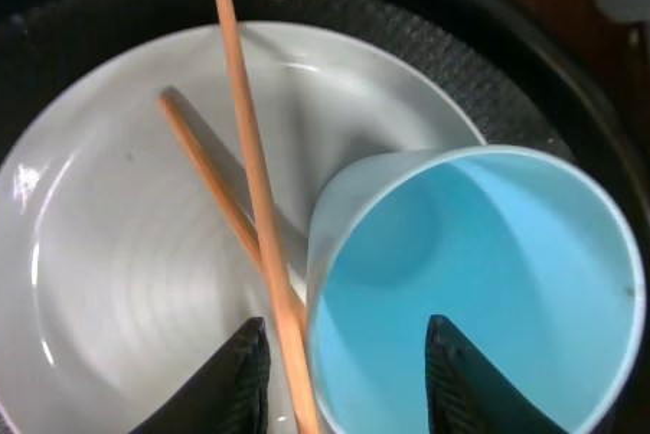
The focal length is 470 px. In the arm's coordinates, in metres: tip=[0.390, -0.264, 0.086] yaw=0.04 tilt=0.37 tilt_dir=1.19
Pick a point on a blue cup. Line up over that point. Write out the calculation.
Blue cup: pixel (473, 234)
Going straight down, the gripper lands at: (315, 241)
Offset right in the picture ≈ 0.053 m
Offset up in the picture ≈ 0.006 m
Picture right, in the arm's axes = (cos(yaw), sin(yaw)) = (cos(0.04), sin(0.04)) = (0.999, 0.040)
Picture up, in the arm's axes = (-sin(yaw), cos(yaw)) = (-0.040, 0.999)
Move = offset right × picture right + offset up × picture up = 0.053 × (0.999, 0.040) + 0.006 × (-0.040, 0.999) = (0.053, 0.008) m
Target = tip + move = (0.390, -0.264) + (0.053, 0.008) = (0.443, -0.256) m
Distance to move = √(0.053² + 0.008²) = 0.054 m
Lined up to begin with (within 0.02 m)? 0.054 ≥ 0.02, so no
